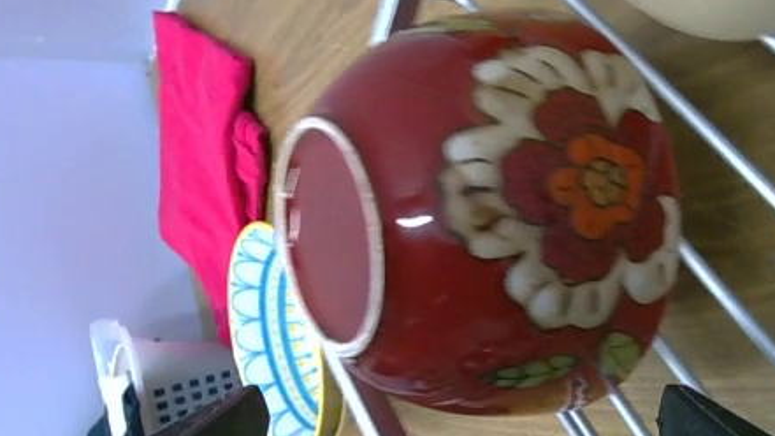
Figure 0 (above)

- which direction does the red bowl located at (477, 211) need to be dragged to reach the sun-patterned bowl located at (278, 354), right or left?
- Left.
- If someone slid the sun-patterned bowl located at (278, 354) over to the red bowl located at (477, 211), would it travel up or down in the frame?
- Up.
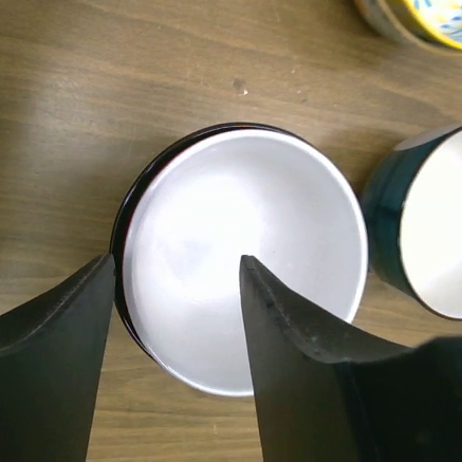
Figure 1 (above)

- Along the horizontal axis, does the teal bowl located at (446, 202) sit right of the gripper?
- Yes.
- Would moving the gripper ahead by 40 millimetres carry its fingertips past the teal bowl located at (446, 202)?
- No.
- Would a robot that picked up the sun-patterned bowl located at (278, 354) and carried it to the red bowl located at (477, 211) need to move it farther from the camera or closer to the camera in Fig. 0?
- Closer.
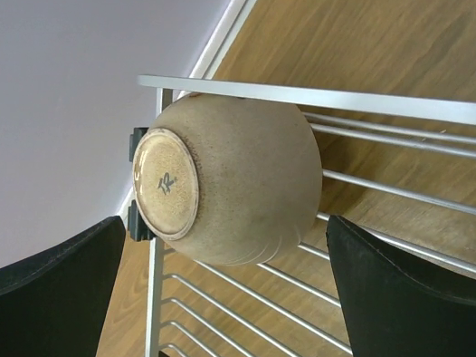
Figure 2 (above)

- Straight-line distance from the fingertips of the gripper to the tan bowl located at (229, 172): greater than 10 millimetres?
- Yes.
